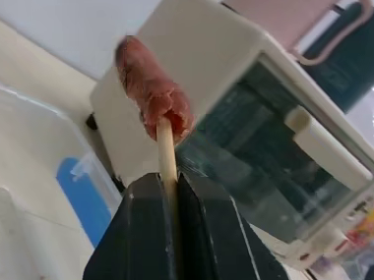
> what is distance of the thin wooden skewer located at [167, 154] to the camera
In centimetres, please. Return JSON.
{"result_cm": 10.6}
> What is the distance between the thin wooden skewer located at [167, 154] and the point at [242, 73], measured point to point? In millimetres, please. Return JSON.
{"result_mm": 243}
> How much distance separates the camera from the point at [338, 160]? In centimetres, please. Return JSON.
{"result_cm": 39.1}
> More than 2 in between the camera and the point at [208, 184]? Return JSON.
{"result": true}
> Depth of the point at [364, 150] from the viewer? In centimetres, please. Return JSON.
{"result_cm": 42.2}
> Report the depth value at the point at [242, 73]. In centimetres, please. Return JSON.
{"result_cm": 33.6}
